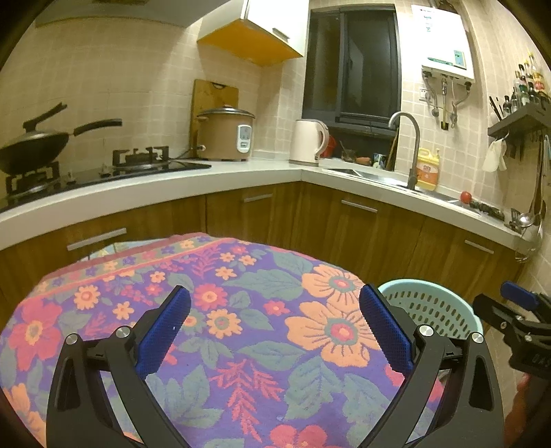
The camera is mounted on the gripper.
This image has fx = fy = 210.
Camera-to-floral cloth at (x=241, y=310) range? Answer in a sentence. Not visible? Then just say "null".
The distance between the lens and the floral cloth at (x=241, y=310) is 9.5 inches.
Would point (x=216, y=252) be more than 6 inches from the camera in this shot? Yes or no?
Yes
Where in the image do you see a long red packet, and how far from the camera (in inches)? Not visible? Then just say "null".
null
